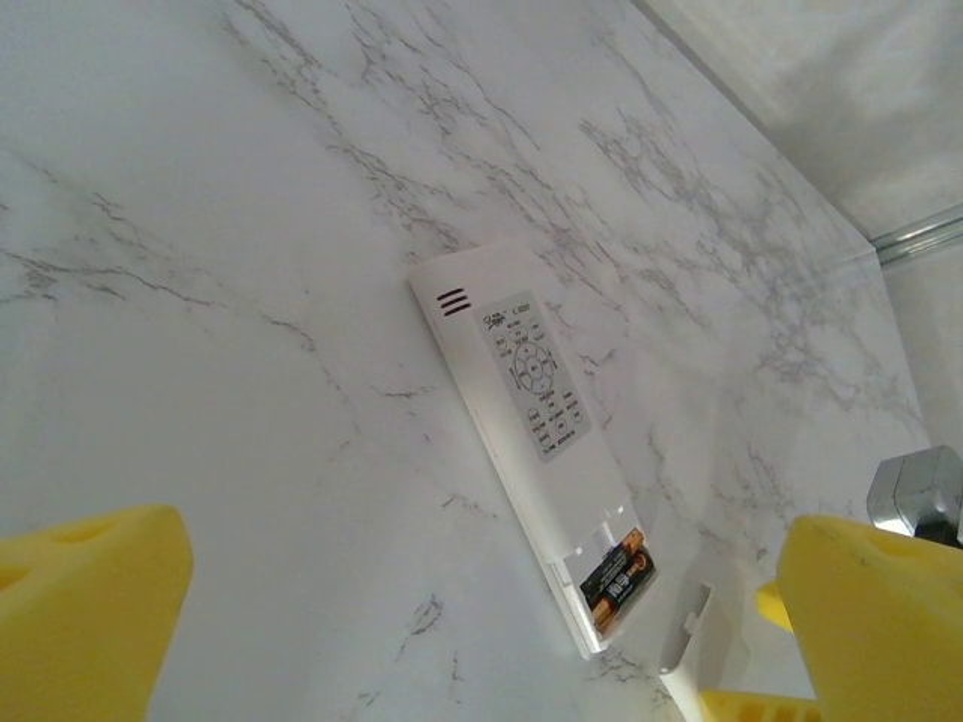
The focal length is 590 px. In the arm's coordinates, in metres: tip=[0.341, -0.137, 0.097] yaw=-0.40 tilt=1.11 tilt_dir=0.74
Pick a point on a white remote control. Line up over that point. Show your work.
White remote control: at (557, 467)
Going straight down, the gripper lands at: (269, 572)
Gap right in the image ≈ 0.093 m
Gap up in the image ≈ 0.042 m
Image right, in the arm's axes = (cos(yaw), sin(yaw)) = (cos(-0.40), sin(-0.40)) = (0.921, -0.389)
Image up, in the arm's axes = (-sin(yaw), cos(yaw)) = (0.389, 0.921)
Move = gap right · image right + gap up · image up = 0.093 · (0.921, -0.389) + 0.042 · (0.389, 0.921) = (0.102, 0.003) m
Goal = tip + move = (0.341, -0.137) + (0.102, 0.003) = (0.443, -0.134) m
Length of the move = √(0.102² + 0.003²) = 0.102 m
Lined up to begin with (within 0.02 m)? 0.102 ≥ 0.02, so no
